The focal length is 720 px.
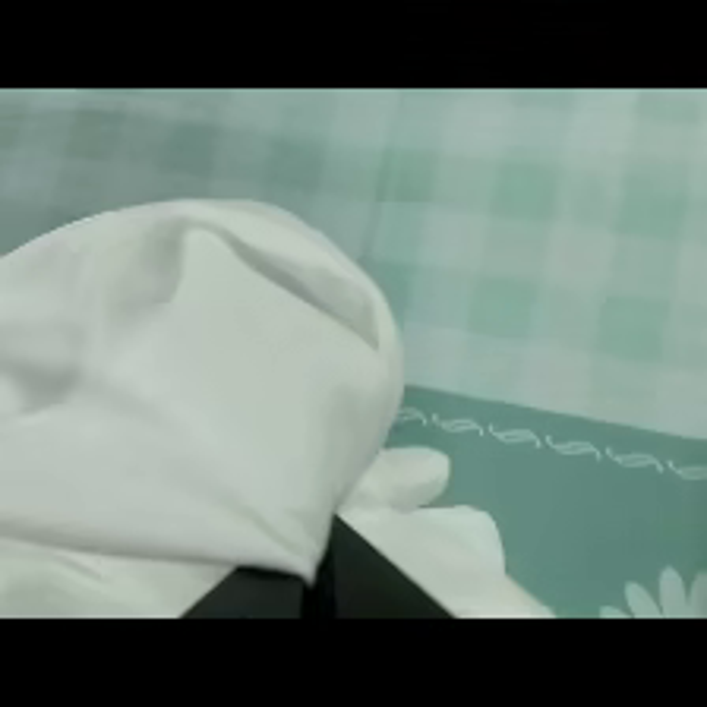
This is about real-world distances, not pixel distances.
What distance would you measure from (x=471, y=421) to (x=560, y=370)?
0.215 feet

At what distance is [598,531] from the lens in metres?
0.444

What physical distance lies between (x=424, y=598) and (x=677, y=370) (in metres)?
0.385

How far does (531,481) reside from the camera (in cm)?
45.7

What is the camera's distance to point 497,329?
48.3 cm

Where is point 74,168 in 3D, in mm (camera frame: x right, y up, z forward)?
(-181, 175, 565)

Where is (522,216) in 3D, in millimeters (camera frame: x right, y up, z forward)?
(147, 121, 496)

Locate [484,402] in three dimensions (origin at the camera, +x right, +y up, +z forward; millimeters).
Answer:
(116, -6, 474)

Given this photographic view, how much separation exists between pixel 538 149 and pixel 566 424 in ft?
0.632

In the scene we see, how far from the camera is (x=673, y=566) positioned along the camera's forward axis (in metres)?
0.432

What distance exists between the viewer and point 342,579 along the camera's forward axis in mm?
151

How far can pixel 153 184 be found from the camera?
550 mm

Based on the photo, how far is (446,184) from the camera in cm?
51.0

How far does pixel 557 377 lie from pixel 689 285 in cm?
10.3

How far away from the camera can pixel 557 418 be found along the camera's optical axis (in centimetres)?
46.3

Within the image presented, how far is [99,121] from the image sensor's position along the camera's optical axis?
57.0 cm

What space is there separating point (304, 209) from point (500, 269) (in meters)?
0.146

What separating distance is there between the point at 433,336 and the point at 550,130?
166mm
